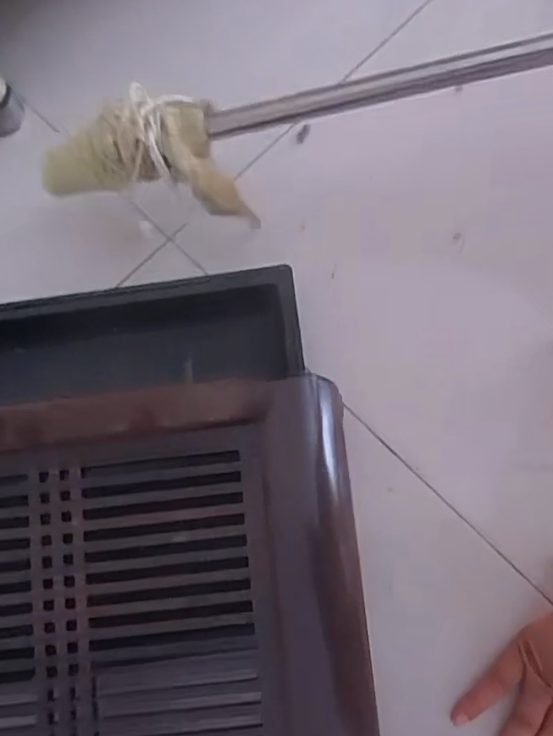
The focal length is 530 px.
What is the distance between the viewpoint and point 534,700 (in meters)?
0.318

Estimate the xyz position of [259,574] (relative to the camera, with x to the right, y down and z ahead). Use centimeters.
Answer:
(-1.1, 13.4, 32.0)

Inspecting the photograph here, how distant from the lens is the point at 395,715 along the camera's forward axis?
35.6 cm

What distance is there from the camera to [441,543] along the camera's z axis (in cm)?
39.4

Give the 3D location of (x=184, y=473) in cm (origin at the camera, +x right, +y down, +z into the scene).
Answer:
(-5.9, 7.3, 35.0)

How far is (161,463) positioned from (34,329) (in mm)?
181

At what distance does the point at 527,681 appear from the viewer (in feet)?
1.067

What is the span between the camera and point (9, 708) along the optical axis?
31.1 cm

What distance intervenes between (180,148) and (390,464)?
27.5 cm

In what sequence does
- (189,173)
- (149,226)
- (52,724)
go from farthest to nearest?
(149,226), (189,173), (52,724)

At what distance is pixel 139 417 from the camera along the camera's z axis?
0.363 m

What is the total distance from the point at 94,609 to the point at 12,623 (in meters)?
0.053

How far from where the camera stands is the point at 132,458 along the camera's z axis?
357 mm

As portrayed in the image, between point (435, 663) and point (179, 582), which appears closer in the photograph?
point (179, 582)

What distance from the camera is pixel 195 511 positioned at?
0.339 metres

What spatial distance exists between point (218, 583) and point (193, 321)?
22.3cm

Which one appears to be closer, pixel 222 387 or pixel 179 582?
pixel 179 582

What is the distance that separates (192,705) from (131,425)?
18.5cm

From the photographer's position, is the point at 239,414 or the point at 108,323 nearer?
the point at 239,414

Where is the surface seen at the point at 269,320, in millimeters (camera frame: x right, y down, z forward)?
(-3, -31, 462)

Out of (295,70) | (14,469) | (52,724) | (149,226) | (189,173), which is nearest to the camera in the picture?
(52,724)

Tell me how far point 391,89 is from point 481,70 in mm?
58

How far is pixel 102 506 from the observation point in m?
0.349
